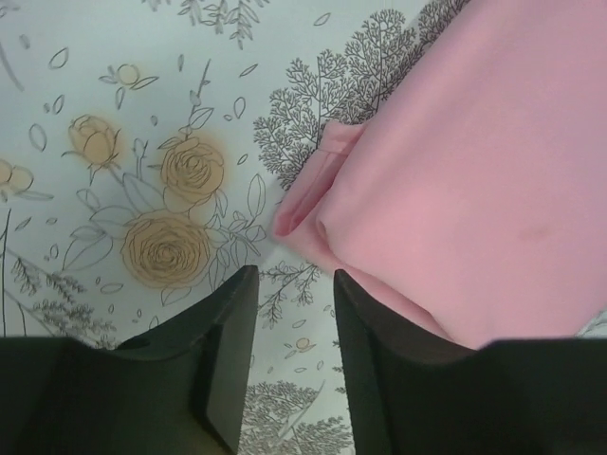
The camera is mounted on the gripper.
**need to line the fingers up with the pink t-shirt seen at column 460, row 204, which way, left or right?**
Right.

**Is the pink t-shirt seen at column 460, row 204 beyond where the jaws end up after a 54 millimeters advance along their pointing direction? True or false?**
False.

